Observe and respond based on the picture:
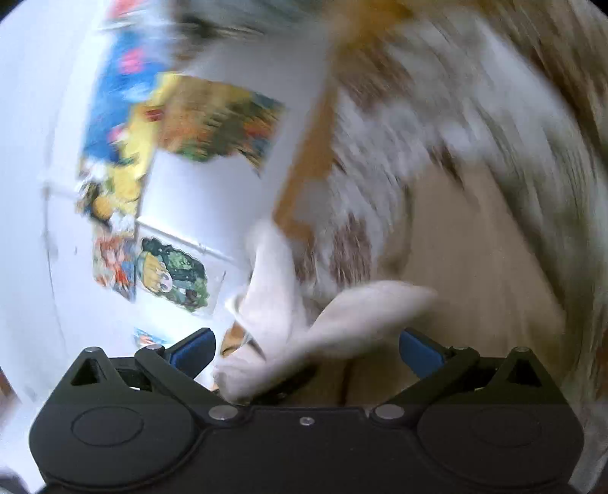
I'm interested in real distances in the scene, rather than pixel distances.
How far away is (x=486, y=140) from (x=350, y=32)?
514 mm

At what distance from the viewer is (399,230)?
34.8 centimetres

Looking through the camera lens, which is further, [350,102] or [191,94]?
[191,94]

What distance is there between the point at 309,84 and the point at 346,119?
0.261 metres

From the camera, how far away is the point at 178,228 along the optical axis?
92.0 cm

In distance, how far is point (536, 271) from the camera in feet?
0.446

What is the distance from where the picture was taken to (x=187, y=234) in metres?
0.929

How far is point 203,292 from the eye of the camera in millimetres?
1028

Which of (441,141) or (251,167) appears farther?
(251,167)

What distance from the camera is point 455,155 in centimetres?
24.5

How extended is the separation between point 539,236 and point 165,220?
1021 mm

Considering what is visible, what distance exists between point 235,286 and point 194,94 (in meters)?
0.684

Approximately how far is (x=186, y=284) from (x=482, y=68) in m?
1.080

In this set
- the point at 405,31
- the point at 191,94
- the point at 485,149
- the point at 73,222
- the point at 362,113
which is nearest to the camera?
the point at 485,149

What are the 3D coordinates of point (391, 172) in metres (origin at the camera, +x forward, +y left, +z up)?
(0.438, -0.139, 0.147)

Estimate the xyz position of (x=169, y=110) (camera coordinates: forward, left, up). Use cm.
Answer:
(74.4, 44.8, 49.0)

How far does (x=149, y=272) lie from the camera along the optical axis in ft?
3.300

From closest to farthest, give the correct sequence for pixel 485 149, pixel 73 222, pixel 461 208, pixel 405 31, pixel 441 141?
pixel 485 149 → pixel 461 208 → pixel 441 141 → pixel 405 31 → pixel 73 222

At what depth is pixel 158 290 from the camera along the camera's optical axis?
1042mm

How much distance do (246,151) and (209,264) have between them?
1.366ft

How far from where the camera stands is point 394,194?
46.2 centimetres

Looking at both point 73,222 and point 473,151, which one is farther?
point 73,222

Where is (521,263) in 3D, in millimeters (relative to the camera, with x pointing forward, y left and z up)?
(152, -145, -1)
